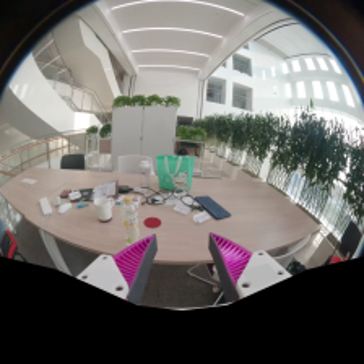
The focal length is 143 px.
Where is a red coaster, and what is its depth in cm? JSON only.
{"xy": [153, 220], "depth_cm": 69.4}
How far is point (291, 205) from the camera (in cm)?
92.8
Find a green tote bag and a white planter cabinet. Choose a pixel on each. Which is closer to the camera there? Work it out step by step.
Green tote bag: at (176, 171), depth ≈ 100.1 cm
White planter cabinet: at (143, 130), depth ≈ 306.3 cm
Comparison: 100.1 < 306.3
Closer to the camera: green tote bag
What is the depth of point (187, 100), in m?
6.914
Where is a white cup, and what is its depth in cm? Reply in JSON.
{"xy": [106, 207], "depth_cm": 58.9}
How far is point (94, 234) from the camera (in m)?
0.513
